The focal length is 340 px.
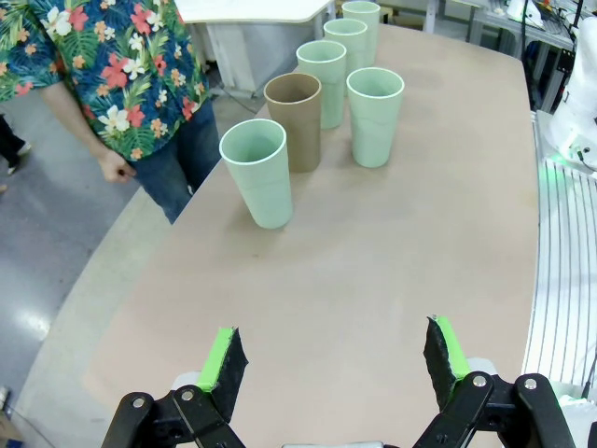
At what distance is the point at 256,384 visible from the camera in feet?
1.348

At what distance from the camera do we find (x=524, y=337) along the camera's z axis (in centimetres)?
39.6

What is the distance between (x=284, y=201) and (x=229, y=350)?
391mm

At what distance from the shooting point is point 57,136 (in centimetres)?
244.7

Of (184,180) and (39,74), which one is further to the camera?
(184,180)

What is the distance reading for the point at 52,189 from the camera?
2.056 metres

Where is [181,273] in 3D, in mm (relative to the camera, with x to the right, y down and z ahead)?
(-187, 70, 510)

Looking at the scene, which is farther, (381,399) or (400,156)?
(400,156)

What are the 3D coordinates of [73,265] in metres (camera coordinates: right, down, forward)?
(-1.321, 0.210, 1.663)

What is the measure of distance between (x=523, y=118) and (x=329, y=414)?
2.448ft

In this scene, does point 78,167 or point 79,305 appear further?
point 78,167

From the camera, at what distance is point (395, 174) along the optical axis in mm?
580

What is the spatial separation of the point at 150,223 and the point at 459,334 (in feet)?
5.651

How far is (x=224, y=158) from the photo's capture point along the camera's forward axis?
1.342 ft

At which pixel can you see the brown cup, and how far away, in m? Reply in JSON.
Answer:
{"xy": [294, 122], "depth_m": 0.494}

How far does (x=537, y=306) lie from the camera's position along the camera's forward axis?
1.796 feet

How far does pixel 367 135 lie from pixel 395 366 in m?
0.353

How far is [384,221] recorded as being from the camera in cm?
52.8
